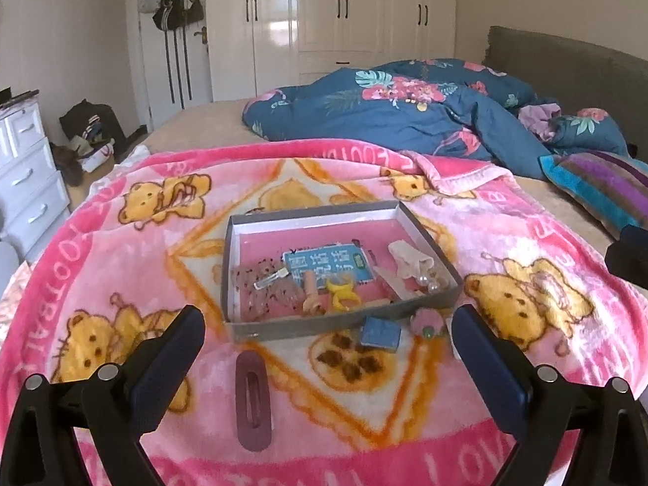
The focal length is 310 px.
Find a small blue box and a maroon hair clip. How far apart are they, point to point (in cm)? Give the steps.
Small blue box: at (380, 334), depth ~ 32.2 cm
Maroon hair clip: at (253, 398), depth ~ 25.8 cm
Gap across the image ~ 14.0 cm
Depth gap = 32.2 - 25.8 = 6.4 cm
Total distance = sqrt(gap across the image**2 + depth gap**2) = sqrt(14.0**2 + 6.4**2) = 15.4 cm
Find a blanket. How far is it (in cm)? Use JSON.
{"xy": [129, 307], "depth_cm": 35.6}
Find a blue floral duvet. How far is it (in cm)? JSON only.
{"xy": [401, 114], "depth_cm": 71.3}
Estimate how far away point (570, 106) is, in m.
1.24
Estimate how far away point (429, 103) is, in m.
0.71
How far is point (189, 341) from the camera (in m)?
0.09
